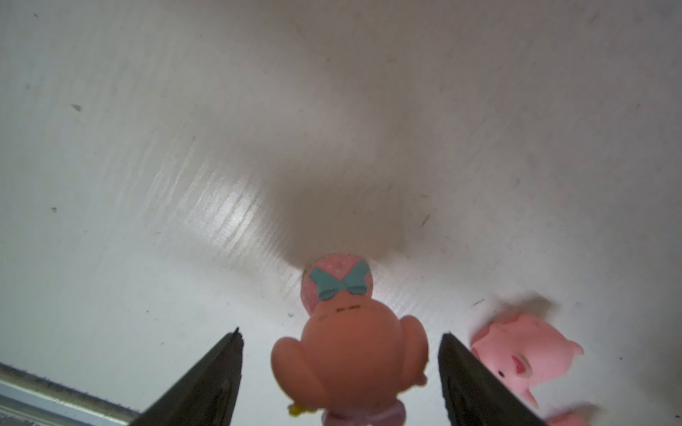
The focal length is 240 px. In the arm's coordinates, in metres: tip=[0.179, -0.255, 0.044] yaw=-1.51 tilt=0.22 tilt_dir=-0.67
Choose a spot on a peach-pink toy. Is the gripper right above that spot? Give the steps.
Peach-pink toy: at (350, 354)
Spot straight below the gripper: (340, 346)
Gap right in the picture ≈ 0.002 m
Gap up in the picture ≈ 0.012 m (measured parallel to the ground, though from here the point appears below the landing spot)
Picture right, in the arm's axes = (cos(yaw), sin(yaw)) = (cos(-1.51), sin(-1.51)) = (0.061, -0.998)
Picture up, in the arm's axes = (-sin(yaw), cos(yaw)) = (0.998, 0.061)
Move = gap right · picture right + gap up · picture up = 0.002 · (0.061, -0.998) + 0.012 · (0.998, 0.061) = (0.012, -0.001) m
Goal = tip + move = (0.179, -0.255) + (0.012, -0.001) = (0.191, -0.256) m
Length of the move = √(0.012² + (-0.001)²) = 0.012 m
Lined up (within 0.02 m)? 0.012 < 0.02, so yes
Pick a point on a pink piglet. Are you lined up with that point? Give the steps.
Pink piglet: at (524, 354)
Spot straight below the gripper: (340, 346)
Gap right in the picture ≈ 0.097 m
Gap up in the picture ≈ -0.027 m
Picture right, in the arm's axes = (cos(yaw), sin(yaw)) = (cos(-1.51), sin(-1.51)) = (0.061, -0.998)
Picture up, in the arm's axes = (-sin(yaw), cos(yaw)) = (0.998, 0.061)
Move = gap right · picture right + gap up · picture up = 0.097 · (0.061, -0.998) + (-0.027) · (0.998, 0.061) = (-0.021, -0.098) m
Goal = tip + move = (0.179, -0.255) + (-0.021, -0.098) = (0.158, -0.353) m
Length of the move = √((-0.021)² + (-0.098)²) = 0.100 m
Lined up (within 0.02 m)? 0.100 ≥ 0.02, so no
